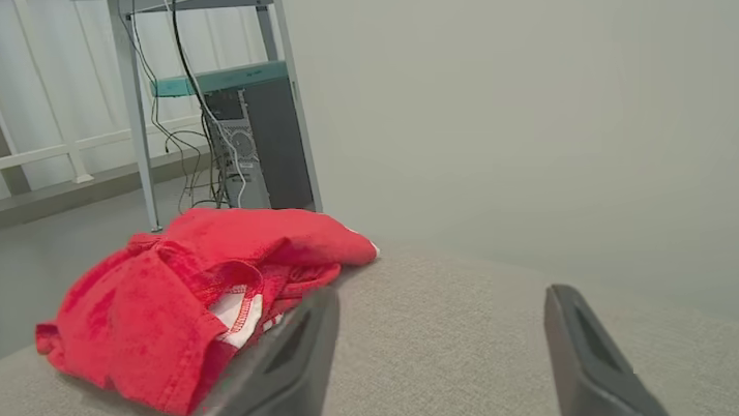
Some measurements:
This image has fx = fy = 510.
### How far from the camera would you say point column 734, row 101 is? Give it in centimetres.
approx. 47.4 cm

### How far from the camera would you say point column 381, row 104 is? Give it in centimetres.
approx. 81.7 cm

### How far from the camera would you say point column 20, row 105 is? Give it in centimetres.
approx. 185.6 cm

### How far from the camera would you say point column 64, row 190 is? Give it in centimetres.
approx. 198.7 cm

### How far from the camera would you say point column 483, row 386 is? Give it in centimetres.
approx. 28.2 cm

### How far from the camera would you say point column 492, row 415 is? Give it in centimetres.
approx. 25.8 cm

